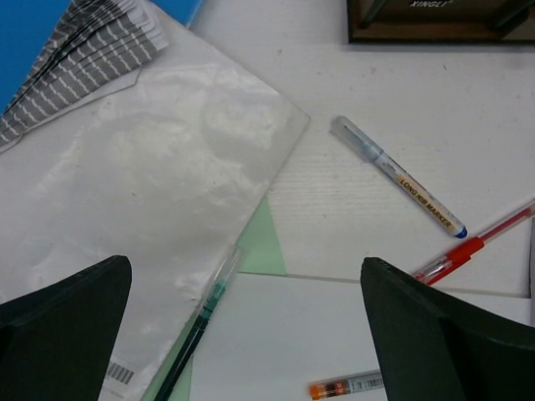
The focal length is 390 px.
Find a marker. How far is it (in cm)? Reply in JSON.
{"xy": [343, 128], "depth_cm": 29.3}
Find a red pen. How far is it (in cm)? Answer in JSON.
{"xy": [457, 256], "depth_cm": 29.5}
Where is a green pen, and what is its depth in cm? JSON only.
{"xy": [230, 266], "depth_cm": 28.1}
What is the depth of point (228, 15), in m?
0.291
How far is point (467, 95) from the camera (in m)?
0.305
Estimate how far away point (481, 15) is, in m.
0.279
